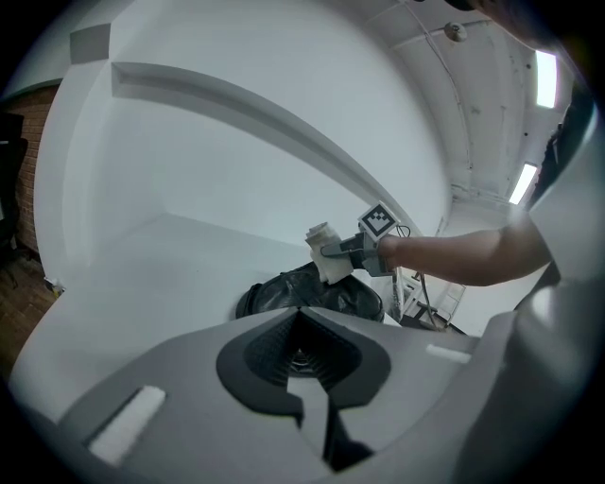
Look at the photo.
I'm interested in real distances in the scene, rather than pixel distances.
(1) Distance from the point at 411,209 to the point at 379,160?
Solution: Approximately 94.8 cm.
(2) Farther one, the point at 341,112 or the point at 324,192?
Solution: The point at 324,192.
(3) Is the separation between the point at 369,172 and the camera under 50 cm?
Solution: No.
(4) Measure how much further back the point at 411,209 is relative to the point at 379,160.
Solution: Approximately 52.2 cm.
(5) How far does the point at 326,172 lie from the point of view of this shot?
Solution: Approximately 98.8 cm.
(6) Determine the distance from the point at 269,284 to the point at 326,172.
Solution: Approximately 93.1 cm.
